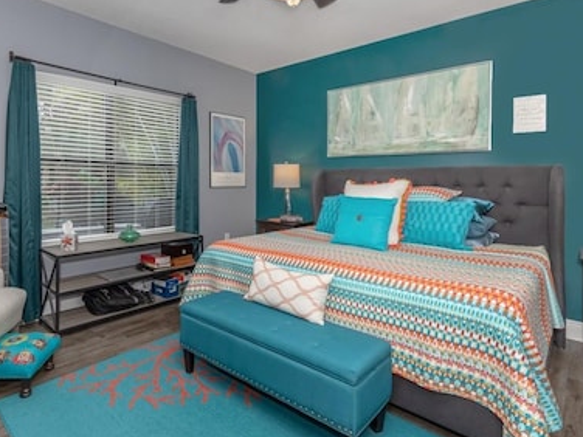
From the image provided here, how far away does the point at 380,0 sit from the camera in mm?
3144

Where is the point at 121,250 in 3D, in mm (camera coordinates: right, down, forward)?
(-1524, 275, 3146)

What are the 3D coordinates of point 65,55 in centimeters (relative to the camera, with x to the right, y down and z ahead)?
(-201, -146, 296)

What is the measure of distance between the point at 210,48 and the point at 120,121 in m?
1.37

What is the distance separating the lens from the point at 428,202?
321 centimetres

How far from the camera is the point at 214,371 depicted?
96.2 inches

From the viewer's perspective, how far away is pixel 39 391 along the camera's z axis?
6.63 feet

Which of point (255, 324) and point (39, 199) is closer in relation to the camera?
point (255, 324)

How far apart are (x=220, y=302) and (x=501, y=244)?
248 centimetres

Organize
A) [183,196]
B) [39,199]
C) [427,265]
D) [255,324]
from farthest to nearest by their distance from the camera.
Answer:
[183,196]
[39,199]
[427,265]
[255,324]

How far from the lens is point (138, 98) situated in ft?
11.8

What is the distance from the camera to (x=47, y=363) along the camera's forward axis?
2256 mm

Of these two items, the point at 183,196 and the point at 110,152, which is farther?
the point at 183,196

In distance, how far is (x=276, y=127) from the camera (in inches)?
195

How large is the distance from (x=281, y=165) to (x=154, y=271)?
1964 mm

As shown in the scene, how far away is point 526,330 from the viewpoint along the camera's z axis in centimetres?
182

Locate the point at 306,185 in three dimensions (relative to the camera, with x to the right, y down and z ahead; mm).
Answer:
(128, -437, 4759)

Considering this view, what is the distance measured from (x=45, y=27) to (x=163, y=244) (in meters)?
2.20

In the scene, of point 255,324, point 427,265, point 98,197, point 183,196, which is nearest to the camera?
point 255,324

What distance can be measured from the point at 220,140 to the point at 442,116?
2.43m

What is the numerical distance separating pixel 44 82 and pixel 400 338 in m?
3.30

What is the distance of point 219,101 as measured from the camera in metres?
4.54

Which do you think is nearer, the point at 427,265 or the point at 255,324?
the point at 255,324
